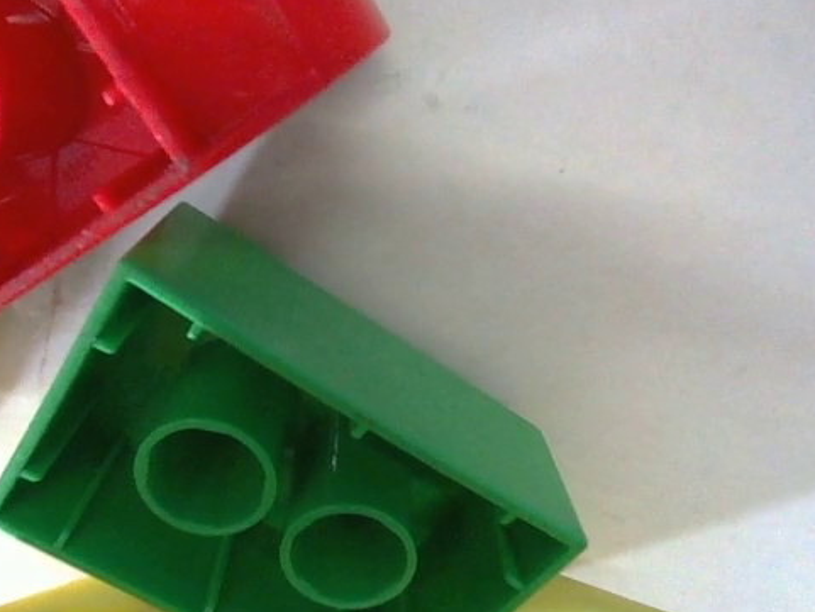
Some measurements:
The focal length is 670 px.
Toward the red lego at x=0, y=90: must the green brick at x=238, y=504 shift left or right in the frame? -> left
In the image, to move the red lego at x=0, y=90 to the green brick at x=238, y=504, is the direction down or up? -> down
